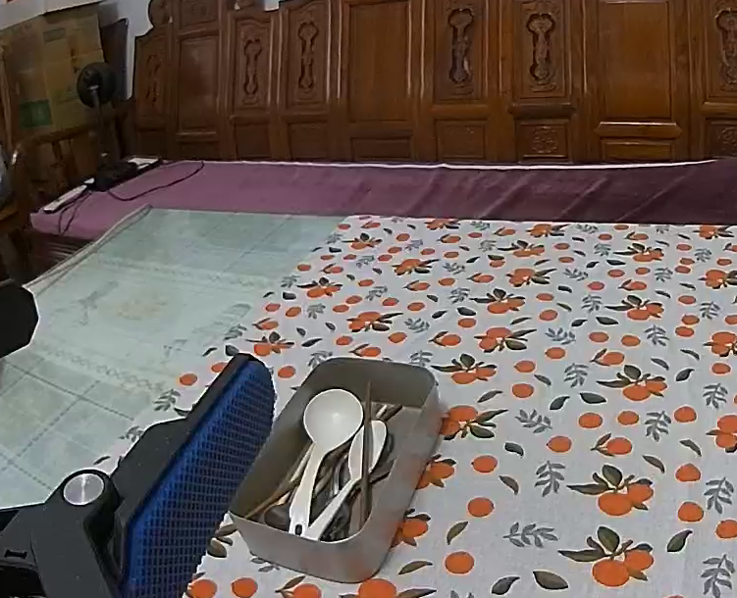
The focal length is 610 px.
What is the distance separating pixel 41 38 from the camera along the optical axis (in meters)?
1.793

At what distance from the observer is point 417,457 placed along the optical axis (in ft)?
1.621

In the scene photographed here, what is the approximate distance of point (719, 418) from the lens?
470 mm

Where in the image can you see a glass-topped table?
[130, 299]

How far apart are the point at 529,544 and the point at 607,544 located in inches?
2.29

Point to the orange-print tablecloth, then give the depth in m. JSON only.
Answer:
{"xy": [620, 319], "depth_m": 0.638}

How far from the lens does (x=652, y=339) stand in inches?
23.32

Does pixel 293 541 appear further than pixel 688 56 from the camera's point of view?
No

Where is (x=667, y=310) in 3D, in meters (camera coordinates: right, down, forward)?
(0.337, 0.021, 0.630)

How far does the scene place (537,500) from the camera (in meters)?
0.454

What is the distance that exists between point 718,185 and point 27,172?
2.082 m

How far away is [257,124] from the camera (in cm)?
185.6

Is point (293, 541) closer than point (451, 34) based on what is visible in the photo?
Yes

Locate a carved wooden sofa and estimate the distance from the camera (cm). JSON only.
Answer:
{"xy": [463, 62], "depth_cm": 149.2}

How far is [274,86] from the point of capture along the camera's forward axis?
1793 millimetres

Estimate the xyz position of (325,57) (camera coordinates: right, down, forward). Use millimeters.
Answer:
(-148, -697, 1682)

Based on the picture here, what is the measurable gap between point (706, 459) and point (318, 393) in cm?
35.5

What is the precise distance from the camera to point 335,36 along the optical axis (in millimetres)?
1648

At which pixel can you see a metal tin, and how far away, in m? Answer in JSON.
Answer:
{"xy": [414, 471], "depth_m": 0.485}

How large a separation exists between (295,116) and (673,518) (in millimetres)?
1619

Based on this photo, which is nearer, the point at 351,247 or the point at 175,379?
the point at 175,379
